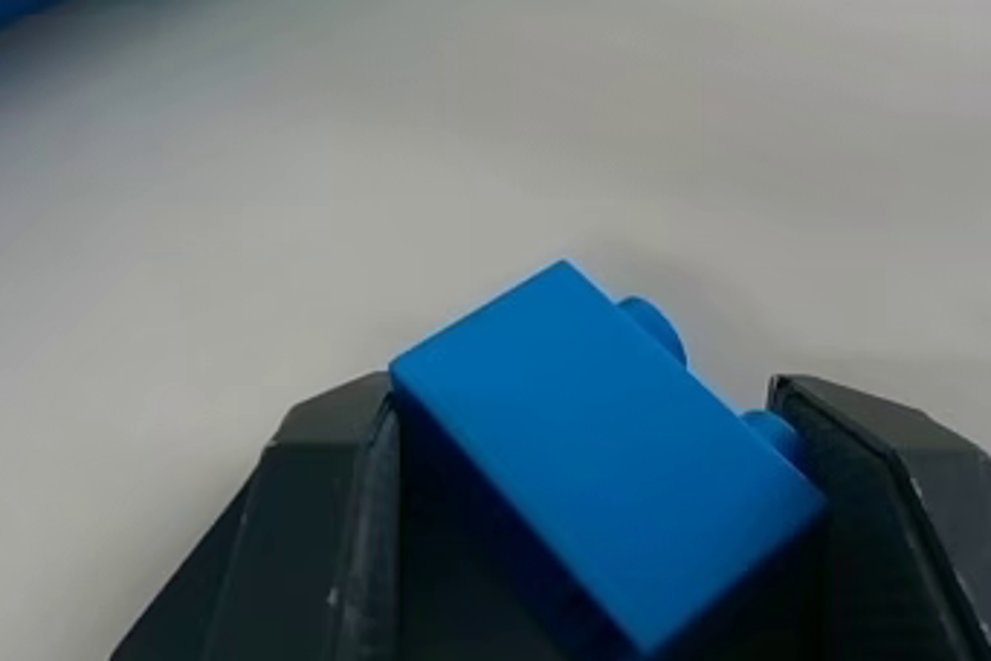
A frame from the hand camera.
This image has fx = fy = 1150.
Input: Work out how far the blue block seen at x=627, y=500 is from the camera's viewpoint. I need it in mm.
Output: Maybe 87 mm.
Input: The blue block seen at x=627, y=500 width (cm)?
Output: I'd estimate 2 cm.
